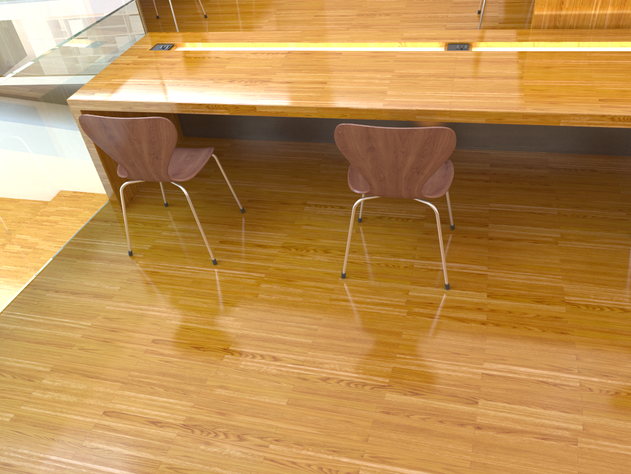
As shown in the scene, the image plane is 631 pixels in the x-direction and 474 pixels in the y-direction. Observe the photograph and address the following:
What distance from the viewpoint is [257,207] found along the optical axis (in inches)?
103

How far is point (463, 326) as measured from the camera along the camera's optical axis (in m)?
1.96

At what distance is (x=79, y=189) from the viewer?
2.57 m

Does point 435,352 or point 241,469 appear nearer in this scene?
point 241,469

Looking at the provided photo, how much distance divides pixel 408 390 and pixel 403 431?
0.15 m

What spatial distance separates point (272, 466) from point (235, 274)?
861mm

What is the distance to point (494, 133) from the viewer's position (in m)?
2.73

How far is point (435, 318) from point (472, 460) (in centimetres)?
54

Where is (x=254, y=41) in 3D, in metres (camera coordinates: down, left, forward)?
(-0.94, 0.29, 2.63)

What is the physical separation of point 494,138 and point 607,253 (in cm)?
85

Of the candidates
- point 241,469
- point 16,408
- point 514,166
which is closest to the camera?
point 241,469

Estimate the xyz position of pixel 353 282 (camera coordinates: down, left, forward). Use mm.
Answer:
(183, -151, 2178)

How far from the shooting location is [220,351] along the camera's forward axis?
1.98 meters

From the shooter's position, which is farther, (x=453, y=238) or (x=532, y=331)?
(x=453, y=238)

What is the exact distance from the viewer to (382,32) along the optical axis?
2550 mm

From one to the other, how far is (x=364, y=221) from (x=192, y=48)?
1.22m

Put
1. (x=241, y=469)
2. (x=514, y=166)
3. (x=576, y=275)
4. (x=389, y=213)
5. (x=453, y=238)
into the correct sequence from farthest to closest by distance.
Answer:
(x=514, y=166) > (x=389, y=213) > (x=453, y=238) > (x=576, y=275) > (x=241, y=469)

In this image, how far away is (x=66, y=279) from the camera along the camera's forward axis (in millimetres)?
2365

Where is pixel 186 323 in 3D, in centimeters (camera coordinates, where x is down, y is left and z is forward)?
(33, 50, 210)

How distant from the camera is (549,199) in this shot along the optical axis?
96.6 inches

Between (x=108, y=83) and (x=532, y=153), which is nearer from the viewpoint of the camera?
(x=108, y=83)

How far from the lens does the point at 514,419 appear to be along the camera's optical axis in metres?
1.67

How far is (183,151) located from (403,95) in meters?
0.97
